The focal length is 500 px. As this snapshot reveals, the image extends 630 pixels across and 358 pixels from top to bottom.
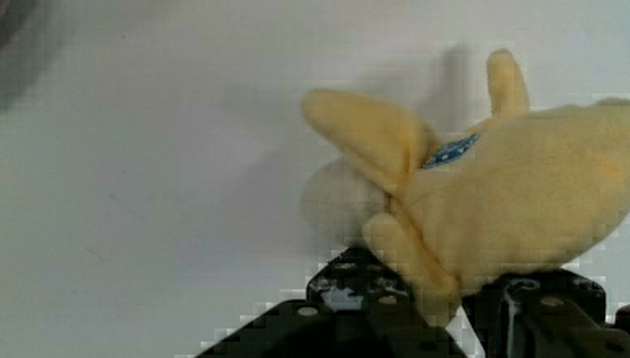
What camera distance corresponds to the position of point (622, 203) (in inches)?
5.06

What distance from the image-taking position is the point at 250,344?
9.3 centimetres

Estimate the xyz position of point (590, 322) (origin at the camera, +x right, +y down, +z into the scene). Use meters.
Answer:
(0.060, 0.031, 0.111)

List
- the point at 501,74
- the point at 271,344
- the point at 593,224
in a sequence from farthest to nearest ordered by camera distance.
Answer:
the point at 501,74, the point at 593,224, the point at 271,344

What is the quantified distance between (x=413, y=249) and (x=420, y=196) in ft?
0.05

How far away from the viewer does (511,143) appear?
0.14 meters

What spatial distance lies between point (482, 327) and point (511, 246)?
0.03 meters

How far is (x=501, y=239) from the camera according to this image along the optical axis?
5.25 inches

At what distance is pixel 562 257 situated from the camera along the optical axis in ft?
0.43

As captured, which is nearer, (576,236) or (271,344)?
(271,344)

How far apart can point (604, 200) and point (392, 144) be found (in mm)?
62

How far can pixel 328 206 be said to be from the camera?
177mm

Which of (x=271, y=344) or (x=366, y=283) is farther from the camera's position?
(x=366, y=283)

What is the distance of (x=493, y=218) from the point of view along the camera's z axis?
0.13m

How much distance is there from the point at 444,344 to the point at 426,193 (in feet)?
0.21

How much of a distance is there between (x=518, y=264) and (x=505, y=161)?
2.8 cm

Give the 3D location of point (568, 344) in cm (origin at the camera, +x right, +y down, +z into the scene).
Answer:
(5.2, 3.4, 10.5)

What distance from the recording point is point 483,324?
0.14m

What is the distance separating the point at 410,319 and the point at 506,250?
42 millimetres

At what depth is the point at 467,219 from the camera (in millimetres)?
138

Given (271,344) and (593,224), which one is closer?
(271,344)

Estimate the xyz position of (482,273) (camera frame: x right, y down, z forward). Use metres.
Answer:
(0.045, 0.026, 0.137)

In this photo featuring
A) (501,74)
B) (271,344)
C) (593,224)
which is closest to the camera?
(271,344)
